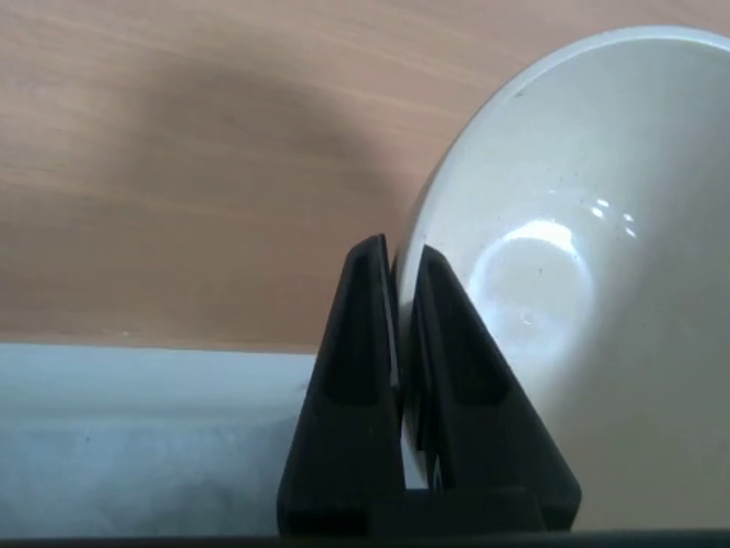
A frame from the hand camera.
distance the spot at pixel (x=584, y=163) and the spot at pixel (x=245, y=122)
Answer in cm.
13.8

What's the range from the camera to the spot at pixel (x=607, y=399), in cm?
16.1

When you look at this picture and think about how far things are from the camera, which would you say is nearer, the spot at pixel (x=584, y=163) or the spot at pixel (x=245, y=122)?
spot at pixel (x=584, y=163)

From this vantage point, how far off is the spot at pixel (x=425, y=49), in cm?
28.6

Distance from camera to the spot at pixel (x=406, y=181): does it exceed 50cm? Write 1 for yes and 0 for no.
0

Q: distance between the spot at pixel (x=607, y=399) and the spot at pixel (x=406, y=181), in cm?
12.9

